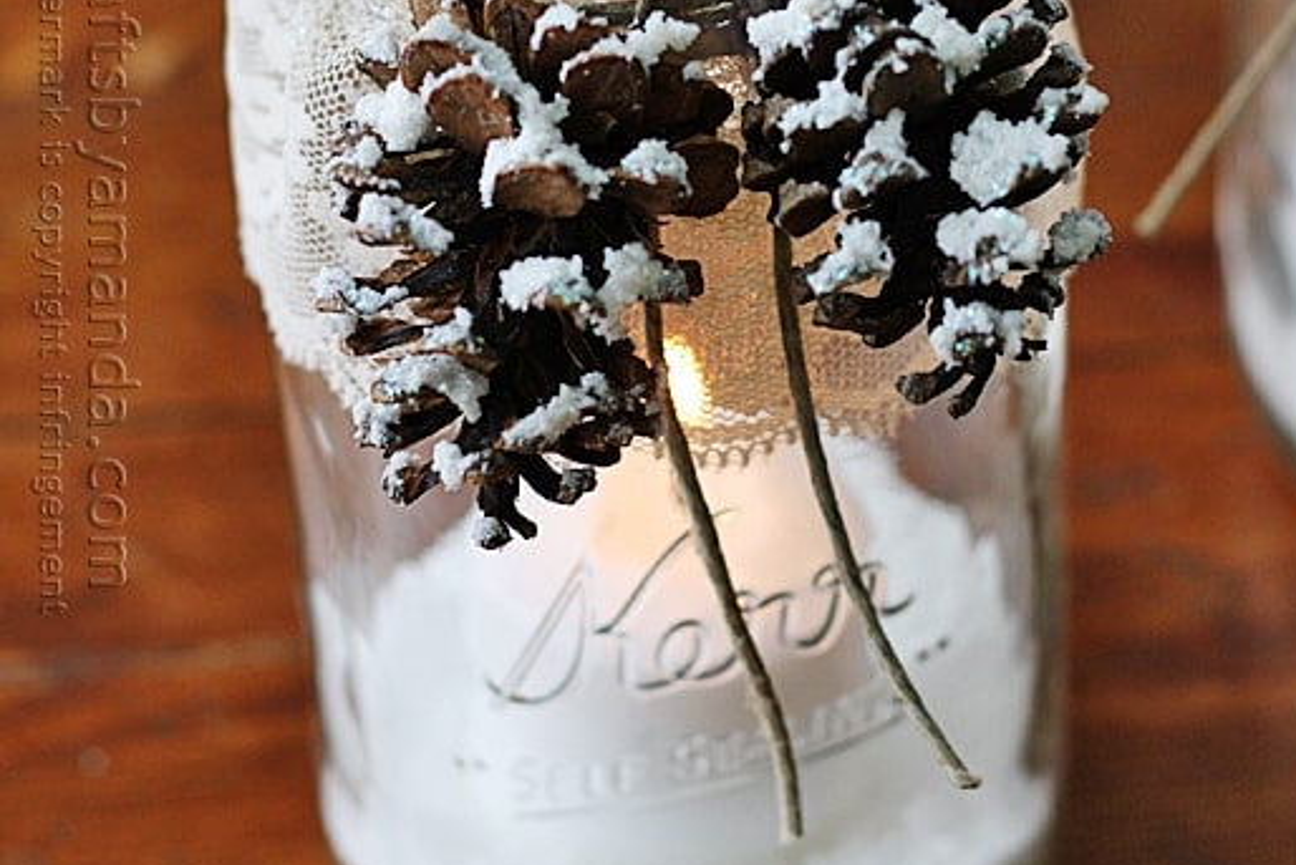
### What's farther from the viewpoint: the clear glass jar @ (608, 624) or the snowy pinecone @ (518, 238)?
the clear glass jar

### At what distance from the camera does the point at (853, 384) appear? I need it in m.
~0.553 metres

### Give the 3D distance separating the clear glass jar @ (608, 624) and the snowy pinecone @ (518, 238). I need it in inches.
~3.7 inches

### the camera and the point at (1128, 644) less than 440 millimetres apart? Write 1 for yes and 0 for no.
0

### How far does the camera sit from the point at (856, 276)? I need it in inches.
~19.7 inches

